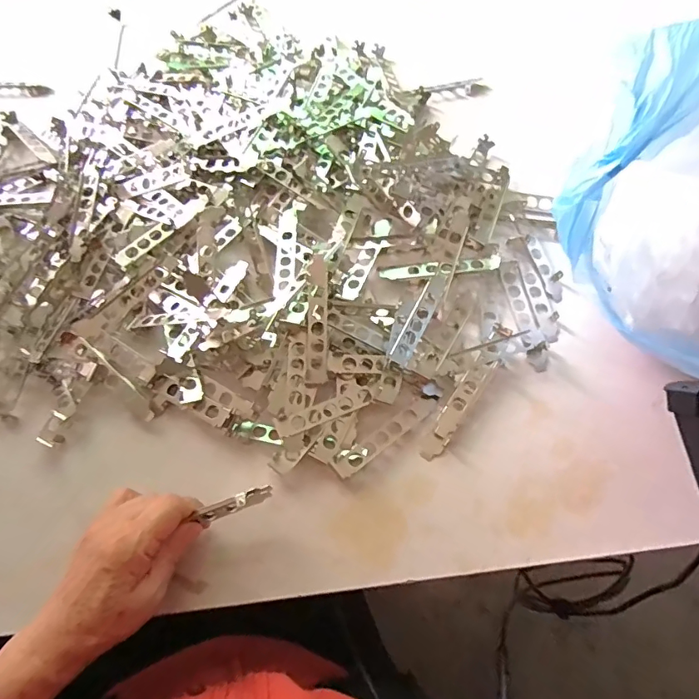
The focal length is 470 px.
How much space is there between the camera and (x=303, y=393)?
0.436m

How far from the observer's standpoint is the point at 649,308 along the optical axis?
395 mm

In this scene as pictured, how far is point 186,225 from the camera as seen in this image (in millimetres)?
500

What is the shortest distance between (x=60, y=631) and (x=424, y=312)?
0.382m

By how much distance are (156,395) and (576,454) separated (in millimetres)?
388

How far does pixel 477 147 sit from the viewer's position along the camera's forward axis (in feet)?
1.832

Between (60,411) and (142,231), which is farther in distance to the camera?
(142,231)

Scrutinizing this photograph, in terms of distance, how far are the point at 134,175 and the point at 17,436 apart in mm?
297

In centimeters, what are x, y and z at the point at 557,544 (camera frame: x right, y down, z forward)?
(17.2, 16.2, 39.3)

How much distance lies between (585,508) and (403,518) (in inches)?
6.04

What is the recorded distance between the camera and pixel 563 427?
42.9 cm

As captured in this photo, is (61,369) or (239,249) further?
(239,249)

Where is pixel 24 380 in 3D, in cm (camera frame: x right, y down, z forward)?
(-31.3, 3.0, 45.0)

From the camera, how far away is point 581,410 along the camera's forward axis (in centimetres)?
43.1

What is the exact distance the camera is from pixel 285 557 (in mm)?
395

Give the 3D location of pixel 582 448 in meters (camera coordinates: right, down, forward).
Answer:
(0.204, 0.087, 0.419)

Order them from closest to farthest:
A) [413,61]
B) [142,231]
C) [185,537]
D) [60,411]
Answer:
1. [185,537]
2. [60,411]
3. [142,231]
4. [413,61]

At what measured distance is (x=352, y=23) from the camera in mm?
668

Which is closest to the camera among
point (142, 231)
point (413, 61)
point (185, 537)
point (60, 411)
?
point (185, 537)

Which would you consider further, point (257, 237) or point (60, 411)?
point (257, 237)

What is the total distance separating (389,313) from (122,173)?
0.347 meters

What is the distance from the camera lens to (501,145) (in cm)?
57.0

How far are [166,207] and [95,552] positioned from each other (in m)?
0.350
